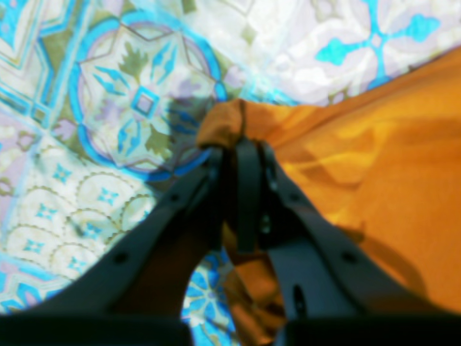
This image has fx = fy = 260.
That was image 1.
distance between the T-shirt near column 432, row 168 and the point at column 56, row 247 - 234 mm.
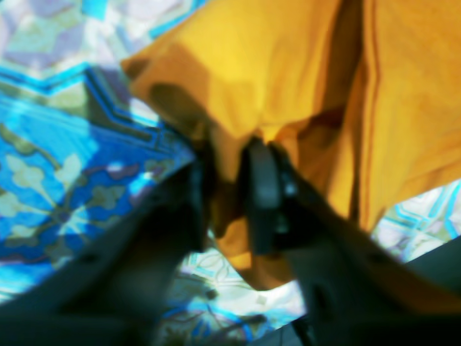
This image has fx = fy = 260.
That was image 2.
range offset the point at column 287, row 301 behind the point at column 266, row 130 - 59 mm.
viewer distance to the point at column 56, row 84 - 104 mm.
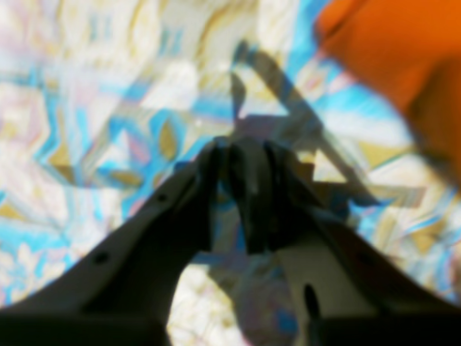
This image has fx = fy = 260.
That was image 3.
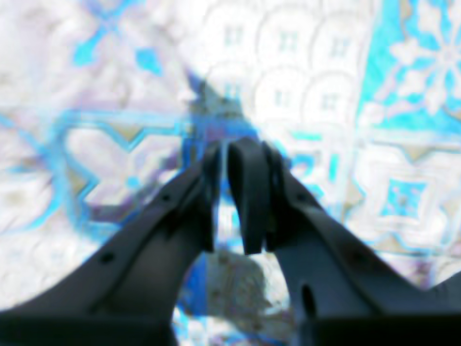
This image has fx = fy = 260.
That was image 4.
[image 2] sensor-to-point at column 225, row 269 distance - 156 mm.
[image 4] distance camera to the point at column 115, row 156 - 167 mm.
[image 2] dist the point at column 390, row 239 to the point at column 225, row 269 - 116 mm.
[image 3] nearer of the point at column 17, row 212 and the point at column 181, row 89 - The point at column 181, row 89.
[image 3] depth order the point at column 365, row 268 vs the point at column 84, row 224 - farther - The point at column 84, row 224.
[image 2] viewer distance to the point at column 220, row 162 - 108 mm.
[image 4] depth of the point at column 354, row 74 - 144 mm.
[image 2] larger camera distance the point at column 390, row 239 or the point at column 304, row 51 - The point at column 390, row 239.
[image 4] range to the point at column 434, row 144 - 160 mm.
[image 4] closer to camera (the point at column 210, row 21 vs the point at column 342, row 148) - The point at column 210, row 21.
